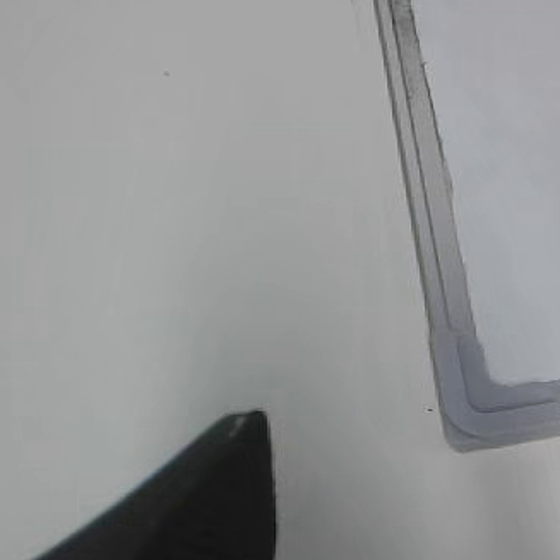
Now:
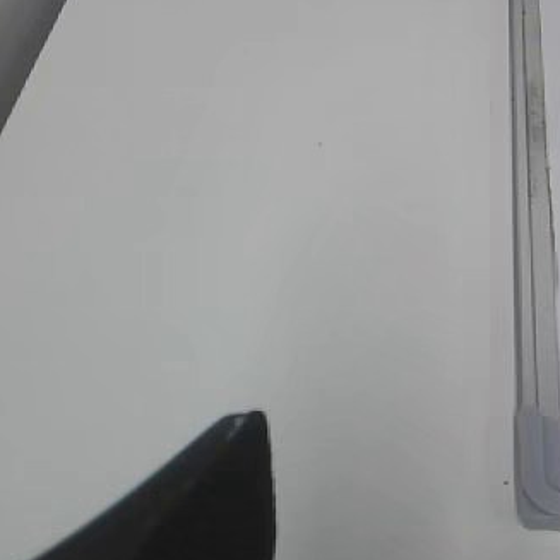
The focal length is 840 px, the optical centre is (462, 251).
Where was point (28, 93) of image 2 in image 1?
out of view
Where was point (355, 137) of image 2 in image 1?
[205, 60]
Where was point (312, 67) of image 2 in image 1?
out of view
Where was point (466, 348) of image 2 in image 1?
[367, 277]
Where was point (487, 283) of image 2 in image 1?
[377, 202]
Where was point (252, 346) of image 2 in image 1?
[134, 316]
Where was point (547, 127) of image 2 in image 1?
[415, 16]
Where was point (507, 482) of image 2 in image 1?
[431, 410]
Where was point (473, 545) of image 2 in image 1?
[405, 482]
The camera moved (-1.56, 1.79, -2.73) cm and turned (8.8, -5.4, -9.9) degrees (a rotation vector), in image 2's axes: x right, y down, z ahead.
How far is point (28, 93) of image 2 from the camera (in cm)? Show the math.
In image 1: out of view, so can't triangulate
Estimated depth ≈ 51.2 cm
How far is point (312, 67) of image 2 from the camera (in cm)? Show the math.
In image 1: out of view, so can't triangulate
Estimated depth ≈ 51.8 cm
